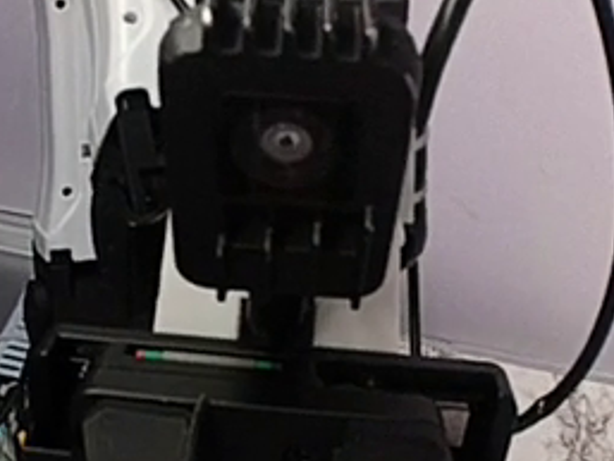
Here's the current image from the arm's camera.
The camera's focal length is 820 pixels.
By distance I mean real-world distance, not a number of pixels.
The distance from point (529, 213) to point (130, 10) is 0.495 m.
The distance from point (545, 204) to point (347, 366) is 0.596 m.
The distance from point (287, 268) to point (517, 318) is 0.692 m.
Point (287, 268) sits 0.130 m from the camera.
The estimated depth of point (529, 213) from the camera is 0.728 m.
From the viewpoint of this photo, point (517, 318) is 0.785 m away.
